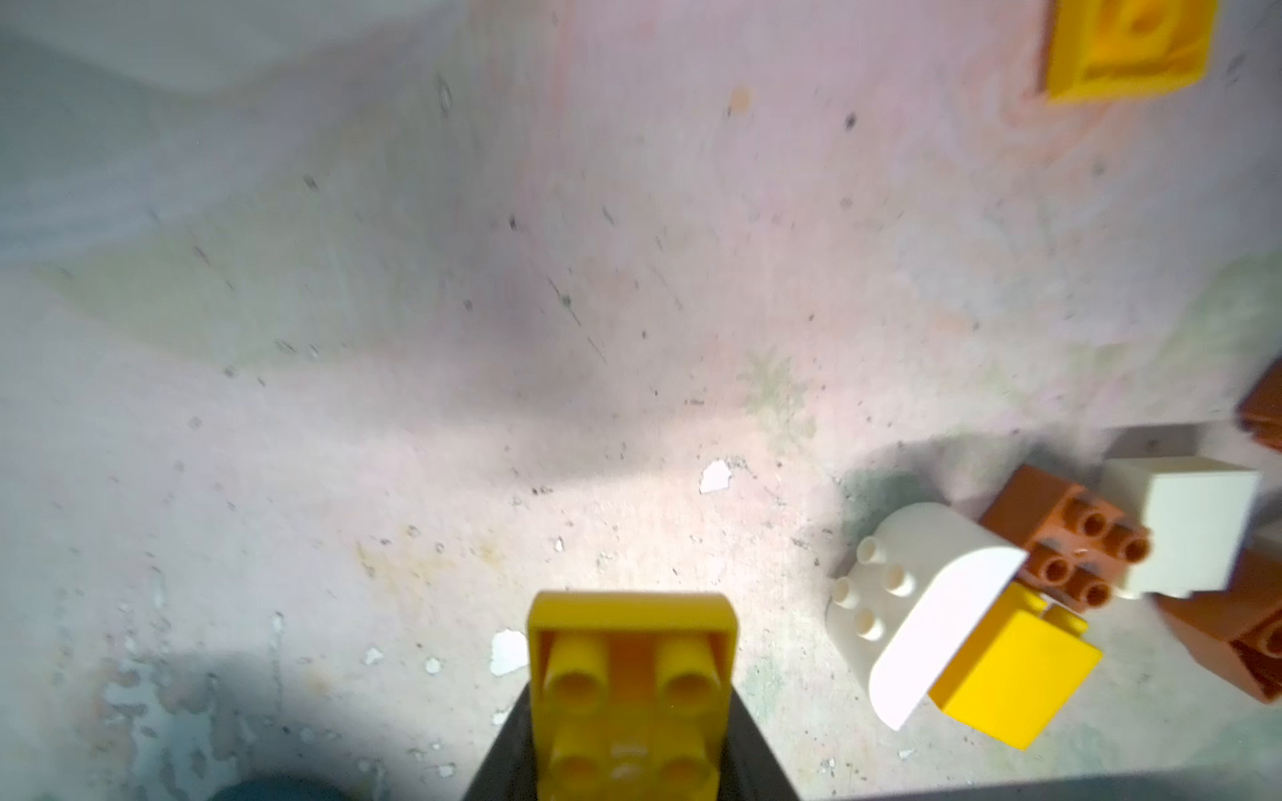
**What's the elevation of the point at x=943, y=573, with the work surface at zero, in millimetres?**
30 mm

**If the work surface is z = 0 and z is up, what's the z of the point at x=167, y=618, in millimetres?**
0 mm

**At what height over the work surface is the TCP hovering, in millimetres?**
70 mm

